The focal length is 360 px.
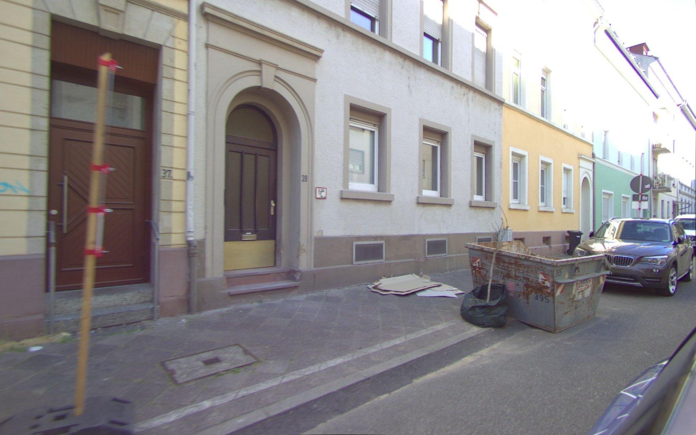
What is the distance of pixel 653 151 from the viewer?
2599 centimetres

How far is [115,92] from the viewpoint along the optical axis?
2234 mm

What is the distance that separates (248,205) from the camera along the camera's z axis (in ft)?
20.2

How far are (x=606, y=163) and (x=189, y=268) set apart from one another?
20569 mm

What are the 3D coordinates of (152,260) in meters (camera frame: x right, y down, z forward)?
(-2.68, 0.64, 5.05)

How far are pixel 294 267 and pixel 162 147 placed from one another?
9.10 feet

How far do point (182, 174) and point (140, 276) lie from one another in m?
1.57

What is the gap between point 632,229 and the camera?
30.7ft

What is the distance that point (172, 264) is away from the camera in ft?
15.7

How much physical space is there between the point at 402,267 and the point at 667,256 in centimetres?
524

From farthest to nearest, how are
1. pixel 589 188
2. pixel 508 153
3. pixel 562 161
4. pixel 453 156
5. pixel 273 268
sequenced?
pixel 589 188
pixel 562 161
pixel 508 153
pixel 453 156
pixel 273 268

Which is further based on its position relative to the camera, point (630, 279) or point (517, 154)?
point (517, 154)

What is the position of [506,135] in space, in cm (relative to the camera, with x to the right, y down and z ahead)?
(509, -233, 1120)

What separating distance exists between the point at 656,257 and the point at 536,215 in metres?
5.46

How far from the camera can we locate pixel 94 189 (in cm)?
485

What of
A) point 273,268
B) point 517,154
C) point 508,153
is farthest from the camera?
point 517,154

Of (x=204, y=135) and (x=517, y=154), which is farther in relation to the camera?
(x=517, y=154)

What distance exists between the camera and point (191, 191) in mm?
4928

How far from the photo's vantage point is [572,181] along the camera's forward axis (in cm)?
1522

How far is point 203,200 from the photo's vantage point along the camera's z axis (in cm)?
513

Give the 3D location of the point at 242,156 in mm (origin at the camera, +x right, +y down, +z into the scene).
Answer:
(-1697, -929, 6062)

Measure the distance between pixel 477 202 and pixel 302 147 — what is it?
580 cm

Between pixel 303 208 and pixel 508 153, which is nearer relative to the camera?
pixel 303 208
